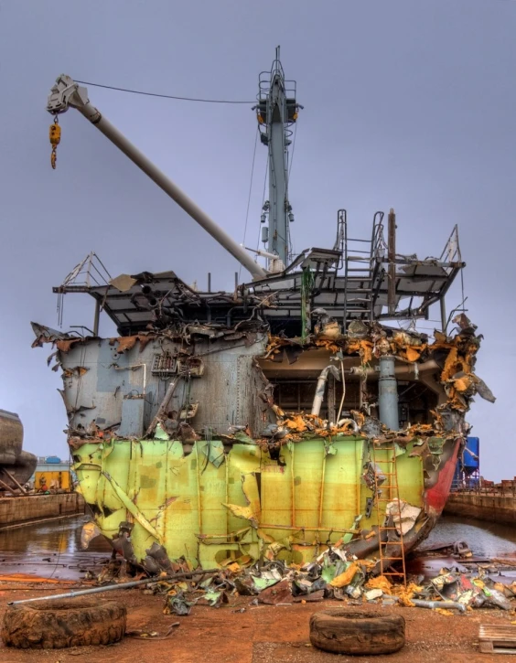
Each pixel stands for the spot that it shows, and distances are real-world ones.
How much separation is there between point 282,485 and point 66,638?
21.3 feet

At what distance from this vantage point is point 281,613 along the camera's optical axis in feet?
31.1

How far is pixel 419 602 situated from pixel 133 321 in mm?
16051

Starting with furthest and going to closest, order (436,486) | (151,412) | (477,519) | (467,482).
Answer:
(467,482) → (477,519) → (151,412) → (436,486)

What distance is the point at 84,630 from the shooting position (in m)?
7.30

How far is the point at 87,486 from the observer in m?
13.5

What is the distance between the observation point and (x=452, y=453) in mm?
13617

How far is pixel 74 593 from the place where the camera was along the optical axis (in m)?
8.66

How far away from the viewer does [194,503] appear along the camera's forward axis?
1303 centimetres

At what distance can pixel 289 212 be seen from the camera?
31.4 meters

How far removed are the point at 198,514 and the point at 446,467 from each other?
229 inches

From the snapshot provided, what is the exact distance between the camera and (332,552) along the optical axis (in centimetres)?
1216

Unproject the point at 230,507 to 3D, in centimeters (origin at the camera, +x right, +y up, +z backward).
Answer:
(-61, -386, -1269)

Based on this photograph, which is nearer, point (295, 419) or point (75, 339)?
point (295, 419)

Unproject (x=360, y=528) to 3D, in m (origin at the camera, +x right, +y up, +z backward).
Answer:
(2.24, -4.28, -12.55)

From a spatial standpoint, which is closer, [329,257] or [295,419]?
[295,419]

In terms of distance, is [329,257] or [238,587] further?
[329,257]

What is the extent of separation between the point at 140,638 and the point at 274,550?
5.04 metres

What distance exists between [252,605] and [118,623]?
3201mm

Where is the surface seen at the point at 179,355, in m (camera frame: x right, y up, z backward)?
(-2.27, -0.69, -16.77)

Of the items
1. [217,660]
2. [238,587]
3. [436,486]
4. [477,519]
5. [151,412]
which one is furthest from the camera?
[477,519]

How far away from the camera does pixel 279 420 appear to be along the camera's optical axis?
15172mm

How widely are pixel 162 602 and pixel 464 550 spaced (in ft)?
31.5
